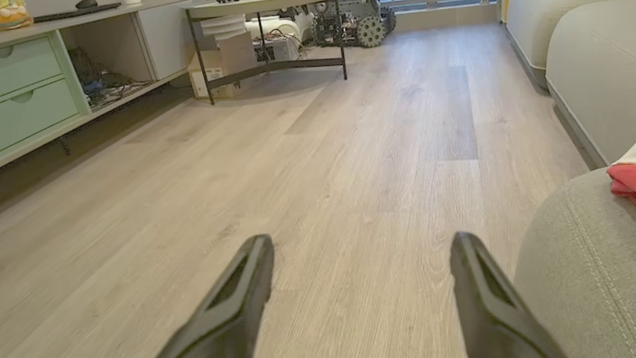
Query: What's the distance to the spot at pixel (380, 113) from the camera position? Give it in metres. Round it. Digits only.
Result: 1.84
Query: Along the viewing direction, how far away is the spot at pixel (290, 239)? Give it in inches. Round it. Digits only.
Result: 44
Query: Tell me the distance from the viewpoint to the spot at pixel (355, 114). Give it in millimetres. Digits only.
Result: 1887
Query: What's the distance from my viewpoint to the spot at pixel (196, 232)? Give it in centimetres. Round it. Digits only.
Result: 123
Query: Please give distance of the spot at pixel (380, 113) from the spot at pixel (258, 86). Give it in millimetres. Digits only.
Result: 1002
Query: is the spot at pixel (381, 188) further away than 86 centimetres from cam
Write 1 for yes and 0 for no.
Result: 1
